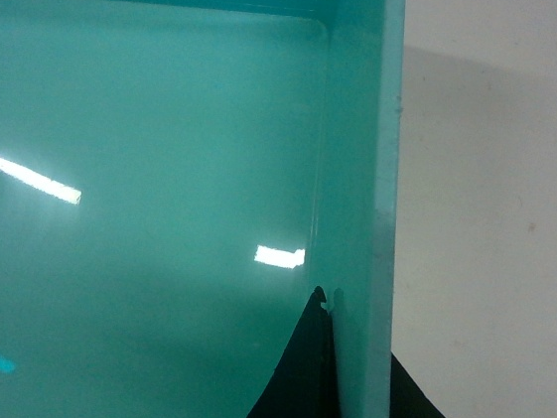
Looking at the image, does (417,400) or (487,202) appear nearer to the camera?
(417,400)

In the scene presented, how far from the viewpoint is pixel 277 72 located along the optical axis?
0.172 meters

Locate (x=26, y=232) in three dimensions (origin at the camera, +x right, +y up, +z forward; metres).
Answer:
(-0.103, -0.010, 0.166)

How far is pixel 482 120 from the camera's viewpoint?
16.7cm

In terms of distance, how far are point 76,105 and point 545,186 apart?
201mm

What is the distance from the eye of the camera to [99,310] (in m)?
0.158

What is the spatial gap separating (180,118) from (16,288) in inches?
3.76

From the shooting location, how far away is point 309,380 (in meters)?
0.068

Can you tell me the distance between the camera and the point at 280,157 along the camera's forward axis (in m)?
0.165

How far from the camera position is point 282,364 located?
72 millimetres

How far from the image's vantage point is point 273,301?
0.503ft

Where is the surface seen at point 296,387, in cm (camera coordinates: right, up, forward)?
(0.3, -3.1, 6.7)

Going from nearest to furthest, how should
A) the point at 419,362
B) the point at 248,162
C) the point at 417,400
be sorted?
the point at 417,400, the point at 419,362, the point at 248,162

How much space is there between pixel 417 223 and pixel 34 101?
0.171 metres

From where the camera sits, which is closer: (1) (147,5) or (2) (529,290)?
(2) (529,290)

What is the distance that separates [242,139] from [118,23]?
0.262 feet

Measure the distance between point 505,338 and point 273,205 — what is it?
10.2cm

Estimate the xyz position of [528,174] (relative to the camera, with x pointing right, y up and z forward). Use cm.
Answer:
(10.4, 1.4, 16.1)

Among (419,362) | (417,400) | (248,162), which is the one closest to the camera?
(417,400)

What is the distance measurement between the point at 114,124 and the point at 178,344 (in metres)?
0.095

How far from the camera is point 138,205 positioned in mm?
164

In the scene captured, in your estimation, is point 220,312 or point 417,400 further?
point 220,312

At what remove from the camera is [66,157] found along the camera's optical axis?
0.560 feet
